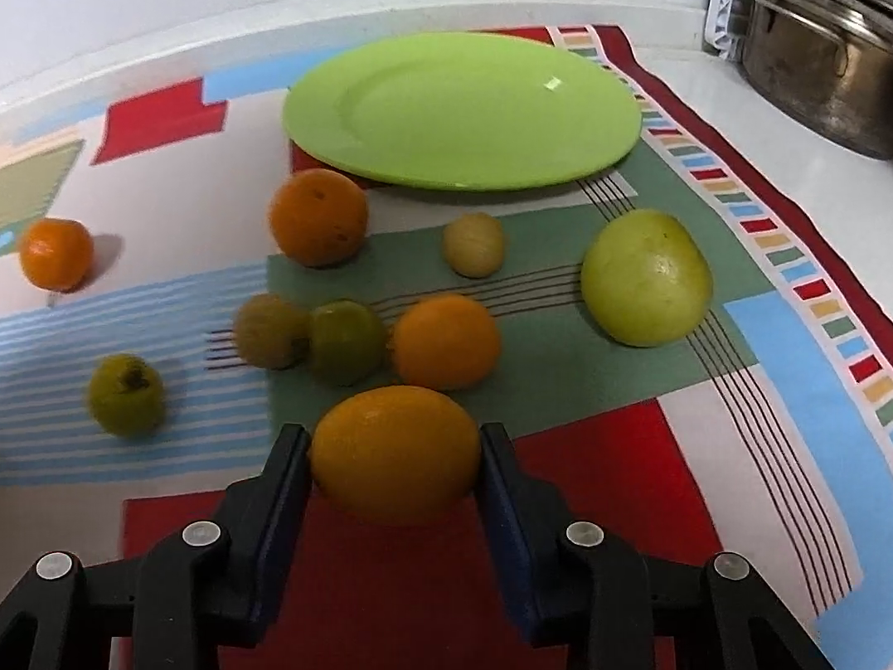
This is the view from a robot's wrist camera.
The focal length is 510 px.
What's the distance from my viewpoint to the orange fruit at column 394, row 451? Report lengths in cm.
About 10 cm.
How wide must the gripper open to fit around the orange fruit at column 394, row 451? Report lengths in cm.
Around 4 cm, I'd say.
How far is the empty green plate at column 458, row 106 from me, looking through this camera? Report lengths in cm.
Around 31 cm.
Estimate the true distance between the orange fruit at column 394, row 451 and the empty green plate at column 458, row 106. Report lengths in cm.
Estimated: 26 cm.
